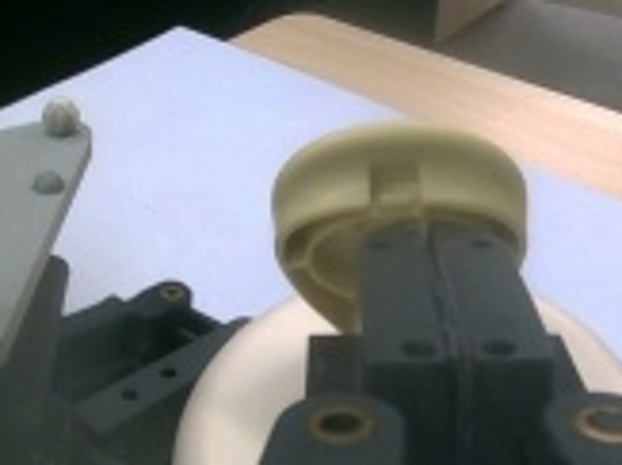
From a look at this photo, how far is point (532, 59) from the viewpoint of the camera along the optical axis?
1.808 metres

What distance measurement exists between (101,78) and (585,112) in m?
0.284

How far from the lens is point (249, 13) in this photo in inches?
40.67

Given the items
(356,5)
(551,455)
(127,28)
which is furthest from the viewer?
(356,5)

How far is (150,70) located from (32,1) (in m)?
0.375

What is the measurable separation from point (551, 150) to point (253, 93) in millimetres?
166

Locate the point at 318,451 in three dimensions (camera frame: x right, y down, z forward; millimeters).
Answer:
(1, 17, 65)

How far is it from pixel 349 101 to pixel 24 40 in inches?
19.28

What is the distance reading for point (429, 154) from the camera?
107 mm

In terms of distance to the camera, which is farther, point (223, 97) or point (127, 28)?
point (127, 28)

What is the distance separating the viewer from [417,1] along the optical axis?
1319 millimetres

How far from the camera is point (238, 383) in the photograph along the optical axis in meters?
0.139

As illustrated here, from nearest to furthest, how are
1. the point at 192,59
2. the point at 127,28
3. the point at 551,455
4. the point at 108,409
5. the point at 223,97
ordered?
the point at 551,455 → the point at 108,409 → the point at 223,97 → the point at 192,59 → the point at 127,28

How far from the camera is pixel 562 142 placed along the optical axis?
17.23 inches

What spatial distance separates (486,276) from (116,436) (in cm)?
9.8

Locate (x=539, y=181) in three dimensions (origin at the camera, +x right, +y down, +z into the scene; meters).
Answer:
(0.105, -0.023, 0.374)

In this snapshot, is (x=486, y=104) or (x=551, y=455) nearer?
(x=551, y=455)

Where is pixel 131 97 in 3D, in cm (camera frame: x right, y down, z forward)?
(-10.1, -7.7, 47.8)

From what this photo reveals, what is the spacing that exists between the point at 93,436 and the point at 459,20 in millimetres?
1883

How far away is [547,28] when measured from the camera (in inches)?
75.46

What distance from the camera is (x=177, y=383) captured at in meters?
0.174

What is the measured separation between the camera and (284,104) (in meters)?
0.454

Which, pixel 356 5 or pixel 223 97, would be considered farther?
pixel 356 5
